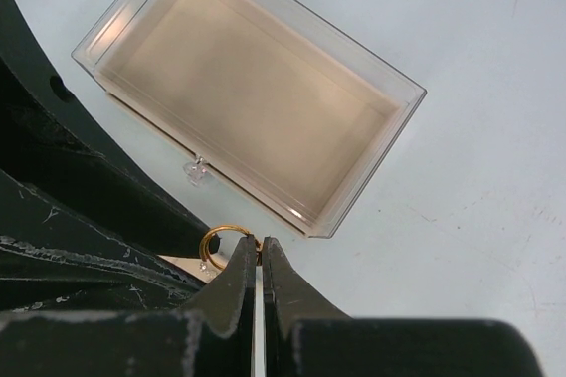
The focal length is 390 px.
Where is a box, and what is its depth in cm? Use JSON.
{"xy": [290, 109], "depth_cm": 34.9}
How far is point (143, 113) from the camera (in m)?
0.331
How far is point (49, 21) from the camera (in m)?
0.395
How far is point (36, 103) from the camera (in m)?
0.108
